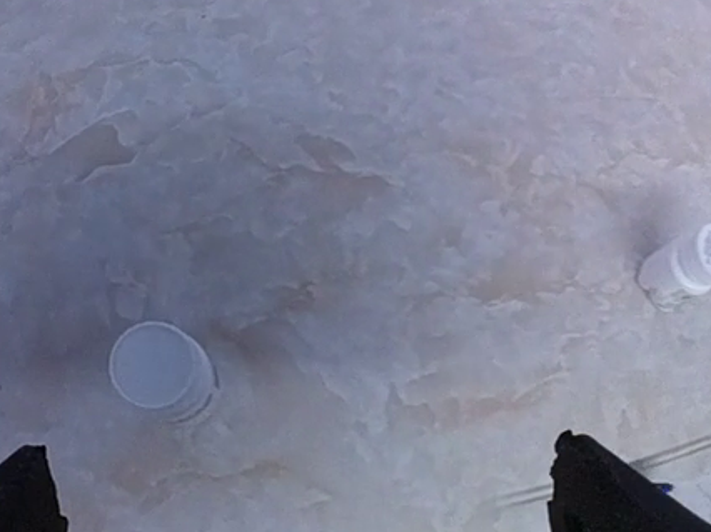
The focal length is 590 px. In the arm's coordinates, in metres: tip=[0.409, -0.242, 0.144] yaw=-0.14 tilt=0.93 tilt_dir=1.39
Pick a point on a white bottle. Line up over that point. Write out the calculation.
White bottle: at (683, 271)
Going straight down, the gripper lands at: (285, 476)
Gap right in the image ≈ 0.174 m
Gap up in the image ≈ 0.067 m
Image right, in the arm's axes = (cos(yaw), sin(yaw)) = (cos(-0.14), sin(-0.14)) = (0.990, -0.140)
Image up, in the arm's axes = (-sin(yaw), cos(yaw)) = (0.140, 0.990)
Move = gap right × image right + gap up × image up = 0.174 × (0.990, -0.140) + 0.067 × (0.140, 0.990) = (0.182, 0.042) m
Goal = tip + move = (0.409, -0.242) + (0.182, 0.042) = (0.591, -0.200) m
Distance to move = √(0.182² + 0.042²) = 0.187 m
Lined up already (within 0.02 m)? 0.187 ≥ 0.02, so no
